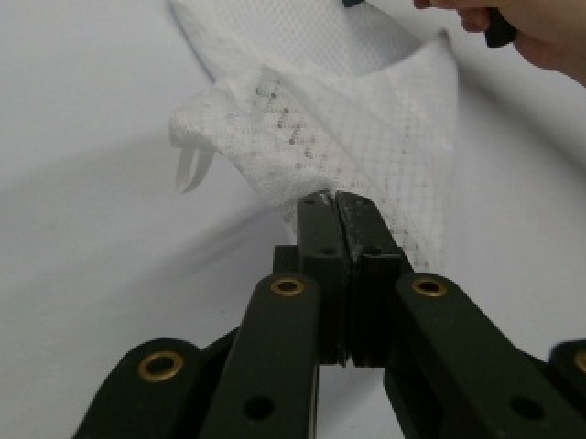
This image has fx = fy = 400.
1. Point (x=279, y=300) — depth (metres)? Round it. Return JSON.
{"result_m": 0.07}
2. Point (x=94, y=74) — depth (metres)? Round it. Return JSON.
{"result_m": 0.22}
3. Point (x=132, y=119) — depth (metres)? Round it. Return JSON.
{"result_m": 0.21}
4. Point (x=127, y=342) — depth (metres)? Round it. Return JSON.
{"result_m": 0.15}
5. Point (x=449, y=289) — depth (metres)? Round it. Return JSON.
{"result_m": 0.07}
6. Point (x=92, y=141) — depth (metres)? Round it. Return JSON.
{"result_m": 0.20}
